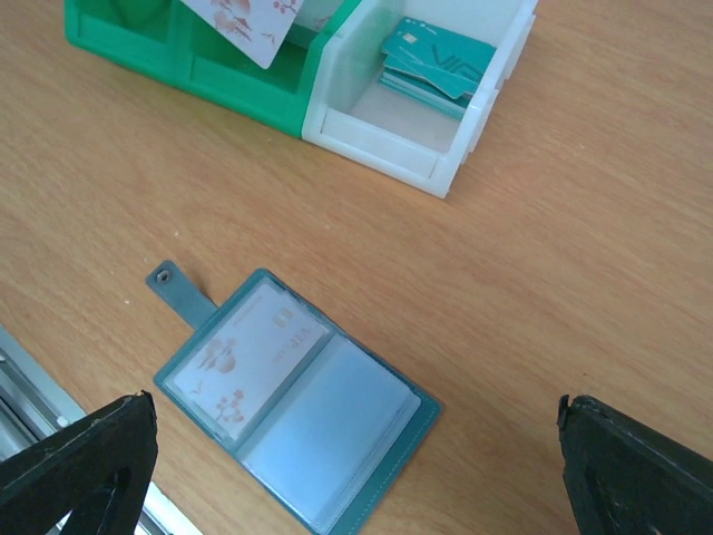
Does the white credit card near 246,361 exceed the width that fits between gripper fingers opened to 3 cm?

Yes

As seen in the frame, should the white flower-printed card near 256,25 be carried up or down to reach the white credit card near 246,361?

Down

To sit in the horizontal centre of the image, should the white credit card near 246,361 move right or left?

Right

